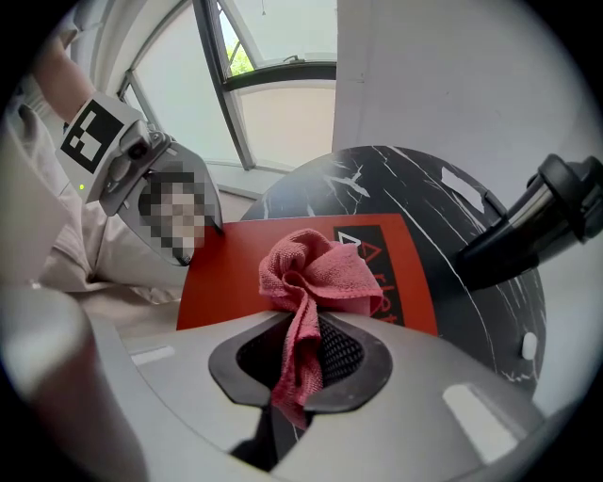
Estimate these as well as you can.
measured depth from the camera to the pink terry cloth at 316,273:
10.8 cm.
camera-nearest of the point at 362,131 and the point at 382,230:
The point at 382,230.
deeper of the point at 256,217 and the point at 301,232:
The point at 256,217.
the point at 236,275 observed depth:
13.2 cm.
